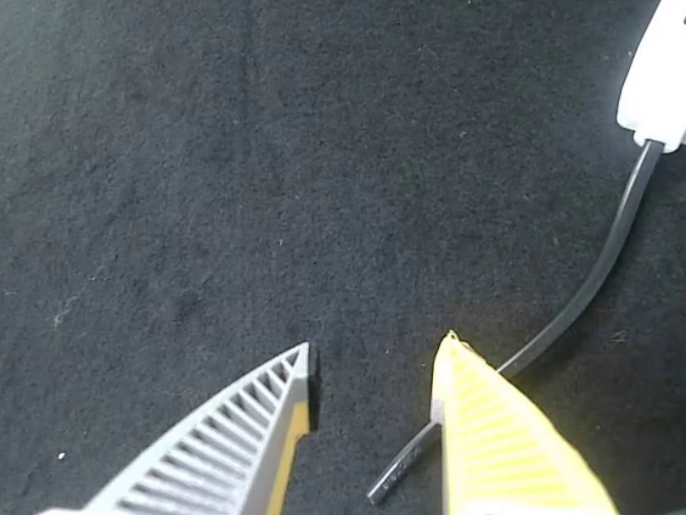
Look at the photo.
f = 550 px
1. How much further from the camera does point (168, 177) appear to be than point (676, 482)? [metres] A rough figure will do. Digits only.
0.09
2. How much further from the camera does point (685, 85) appear to be than point (456, 403)? [metres] A rough figure will do. Digits only.
0.05
3. the depth at point (420, 228)? [metres] A rough figure will do. Digits only.
0.19
4. camera to point (343, 481) distance pls
[metres] A rough figure will do. Digits only.
0.17
5. Can you estimate how far point (420, 228) is from point (168, 177)? [metres] A rough figure will do. Digits only.
0.11
6. Camera-to-point (588, 322) range? [metres] A rough figure will do. Digits only.
0.16
